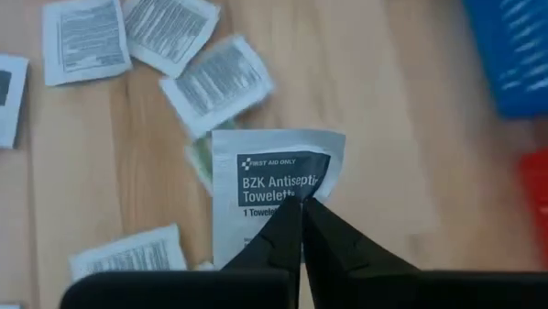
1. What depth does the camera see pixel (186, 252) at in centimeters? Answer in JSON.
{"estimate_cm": 15.8}
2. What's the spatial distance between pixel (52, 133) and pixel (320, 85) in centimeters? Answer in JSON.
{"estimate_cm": 15.4}
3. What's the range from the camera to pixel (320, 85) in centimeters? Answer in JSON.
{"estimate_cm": 18.0}
